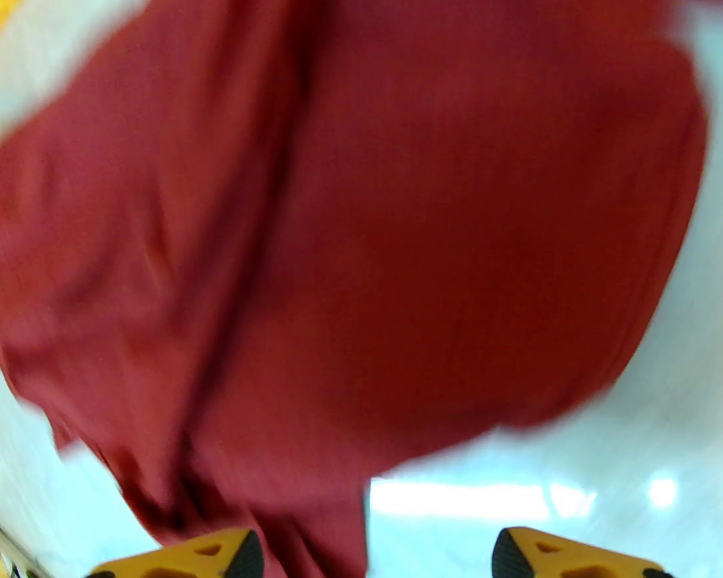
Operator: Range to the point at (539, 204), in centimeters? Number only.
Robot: 12
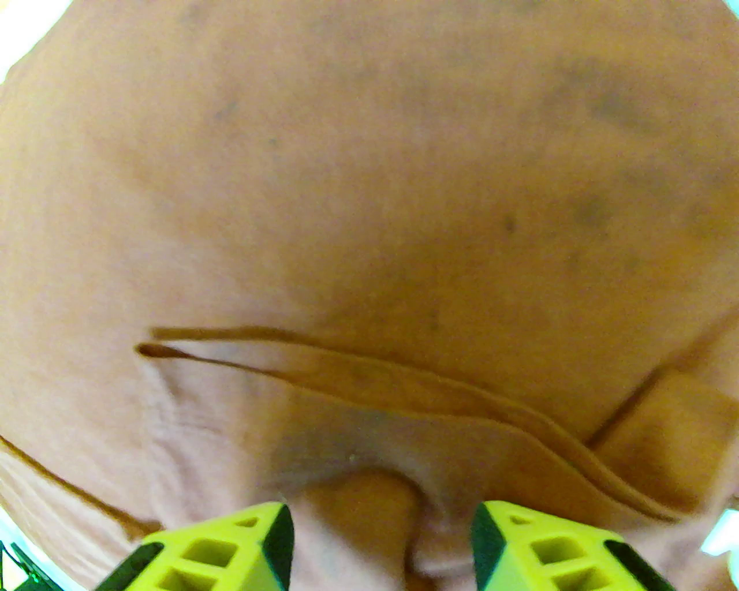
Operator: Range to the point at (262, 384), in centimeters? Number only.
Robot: 10
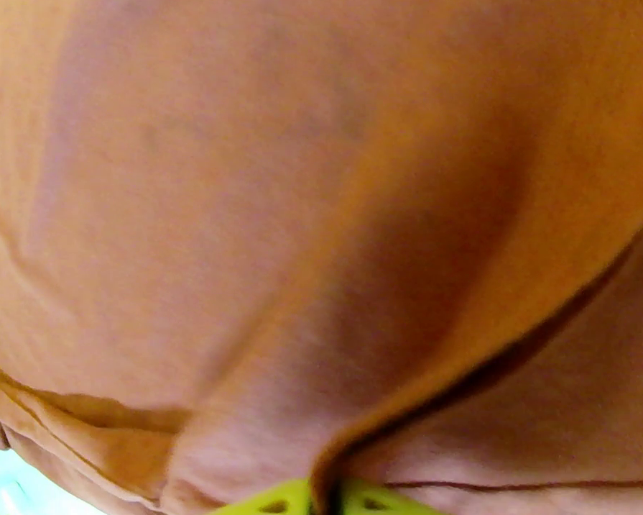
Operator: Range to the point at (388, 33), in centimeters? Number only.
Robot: 9
